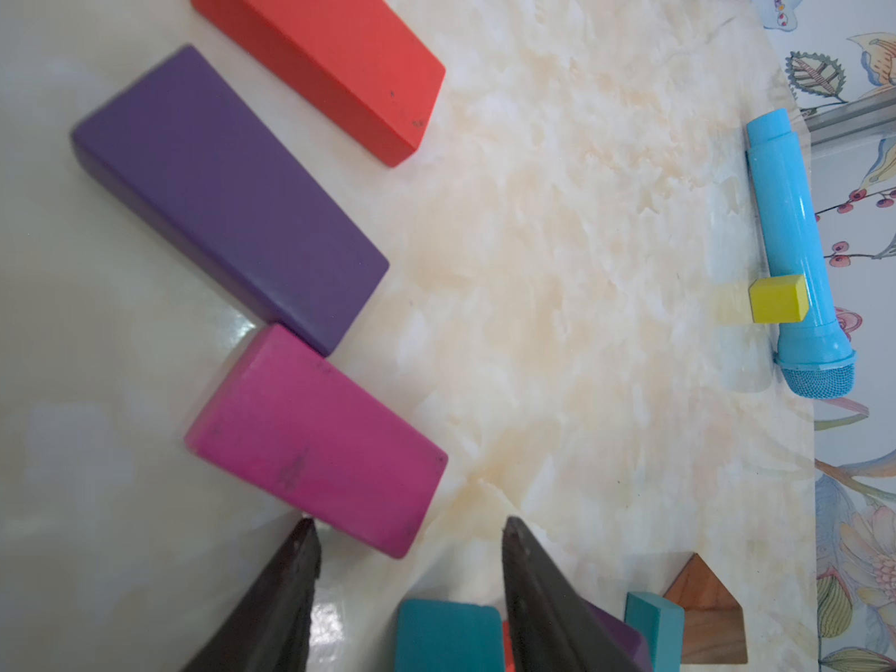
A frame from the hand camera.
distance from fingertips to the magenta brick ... 36 mm
